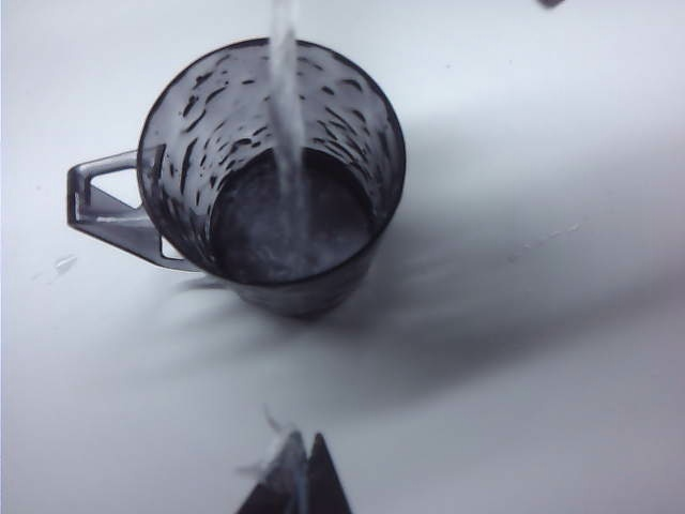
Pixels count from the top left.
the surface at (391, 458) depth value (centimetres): 21.4
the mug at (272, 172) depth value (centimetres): 22.5
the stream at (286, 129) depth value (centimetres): 19.6
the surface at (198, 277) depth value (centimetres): 22.7
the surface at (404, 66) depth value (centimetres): 25.7
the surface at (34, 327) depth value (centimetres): 21.8
